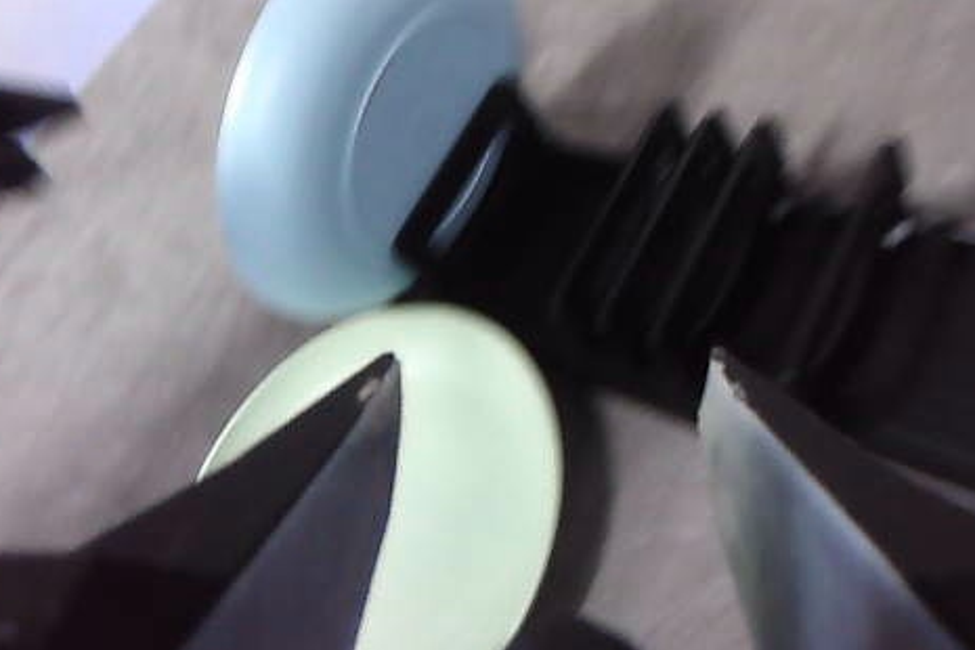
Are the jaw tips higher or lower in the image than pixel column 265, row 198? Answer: lower
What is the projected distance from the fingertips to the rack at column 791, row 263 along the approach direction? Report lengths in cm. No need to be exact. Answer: 25 cm
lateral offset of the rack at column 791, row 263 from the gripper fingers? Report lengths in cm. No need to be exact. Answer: 10 cm to the right
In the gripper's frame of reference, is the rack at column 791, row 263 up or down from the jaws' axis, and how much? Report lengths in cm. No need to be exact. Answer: 10 cm down
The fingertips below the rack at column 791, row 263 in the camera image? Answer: yes
